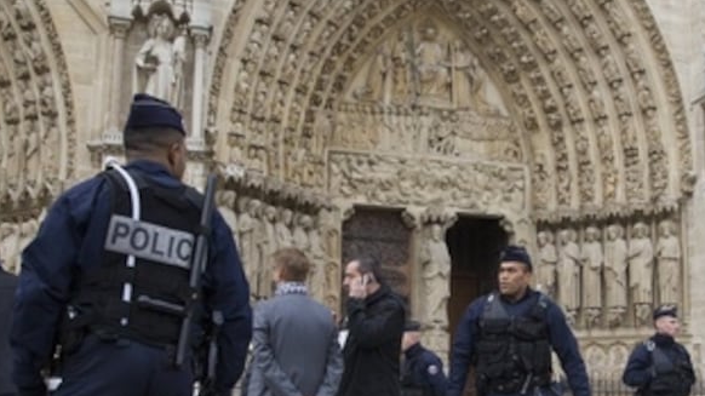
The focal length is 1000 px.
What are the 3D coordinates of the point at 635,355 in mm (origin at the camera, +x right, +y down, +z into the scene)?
(2015, 1123, 6969)

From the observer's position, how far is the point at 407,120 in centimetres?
1646

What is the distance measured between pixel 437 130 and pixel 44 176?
635cm

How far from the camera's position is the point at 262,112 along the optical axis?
46.6 feet

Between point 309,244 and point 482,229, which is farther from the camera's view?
point 482,229

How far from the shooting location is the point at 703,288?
14.8m

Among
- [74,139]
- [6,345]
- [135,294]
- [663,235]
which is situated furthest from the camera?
[663,235]

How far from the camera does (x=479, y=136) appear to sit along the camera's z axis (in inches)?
660

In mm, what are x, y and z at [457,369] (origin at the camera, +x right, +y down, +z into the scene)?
(599, 982, 5675)

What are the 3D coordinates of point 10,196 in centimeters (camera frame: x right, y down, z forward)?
(-435, 0, 1341)

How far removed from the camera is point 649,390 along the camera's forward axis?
6.87 metres

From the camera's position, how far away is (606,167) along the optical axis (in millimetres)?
16208

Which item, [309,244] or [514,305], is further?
[309,244]

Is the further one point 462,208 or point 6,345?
point 462,208

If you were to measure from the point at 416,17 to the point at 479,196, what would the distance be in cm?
317

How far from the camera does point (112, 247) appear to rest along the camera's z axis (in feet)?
10.3

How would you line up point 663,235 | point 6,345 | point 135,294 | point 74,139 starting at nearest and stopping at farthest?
point 135,294 < point 6,345 < point 74,139 < point 663,235

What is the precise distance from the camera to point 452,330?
55.6 ft

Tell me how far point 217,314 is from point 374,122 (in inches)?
513

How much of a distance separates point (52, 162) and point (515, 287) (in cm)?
892

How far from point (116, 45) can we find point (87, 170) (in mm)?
1581

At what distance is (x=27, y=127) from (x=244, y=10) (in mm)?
3184

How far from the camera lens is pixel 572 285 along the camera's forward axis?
52.4ft
